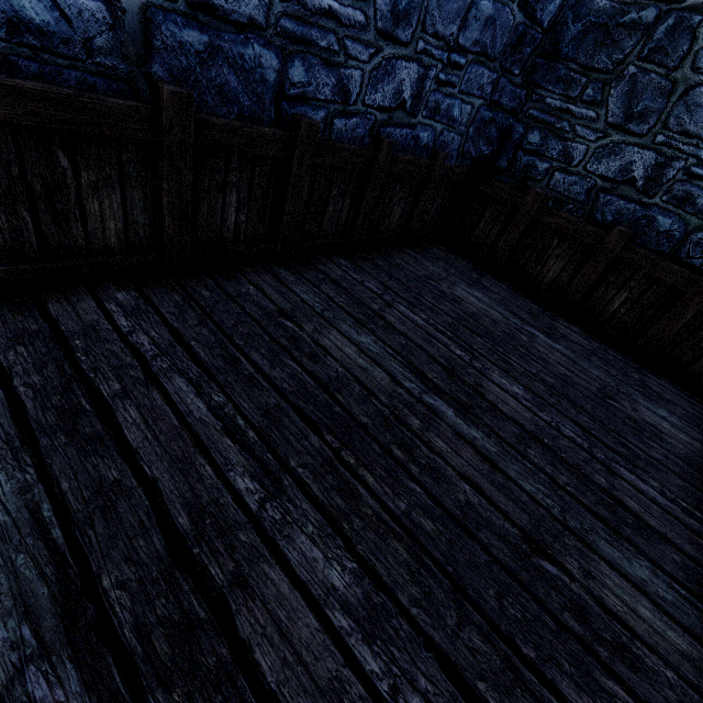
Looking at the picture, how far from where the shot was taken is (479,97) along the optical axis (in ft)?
12.6

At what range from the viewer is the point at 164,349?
1939 millimetres

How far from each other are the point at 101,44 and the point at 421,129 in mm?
2761

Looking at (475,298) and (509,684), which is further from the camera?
(475,298)

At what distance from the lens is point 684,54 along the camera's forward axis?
338cm

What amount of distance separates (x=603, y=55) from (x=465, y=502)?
16.0ft

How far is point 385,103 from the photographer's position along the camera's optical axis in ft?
9.84

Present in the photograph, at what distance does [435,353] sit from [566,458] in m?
1.11

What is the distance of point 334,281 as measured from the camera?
3170 millimetres

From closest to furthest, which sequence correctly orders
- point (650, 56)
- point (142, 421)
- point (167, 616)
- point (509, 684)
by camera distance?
point (167, 616) → point (509, 684) → point (142, 421) → point (650, 56)

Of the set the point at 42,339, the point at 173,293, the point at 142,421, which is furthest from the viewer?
the point at 173,293

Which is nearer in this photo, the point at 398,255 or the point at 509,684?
the point at 509,684

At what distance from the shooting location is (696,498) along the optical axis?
2371 millimetres

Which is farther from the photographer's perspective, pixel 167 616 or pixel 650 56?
pixel 650 56

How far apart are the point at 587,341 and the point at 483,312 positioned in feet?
4.27

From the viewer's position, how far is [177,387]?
178 centimetres

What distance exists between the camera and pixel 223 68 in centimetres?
202

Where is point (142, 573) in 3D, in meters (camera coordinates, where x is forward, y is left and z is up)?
(1.17, 0.69, -0.74)

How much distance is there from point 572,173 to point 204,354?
4.65 meters

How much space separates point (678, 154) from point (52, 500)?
560 centimetres

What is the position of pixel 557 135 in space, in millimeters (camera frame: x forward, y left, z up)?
(4203, -2463, 2581)

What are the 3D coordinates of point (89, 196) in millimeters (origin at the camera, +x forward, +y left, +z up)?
(1905, 1420, 842)

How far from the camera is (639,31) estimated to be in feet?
11.6
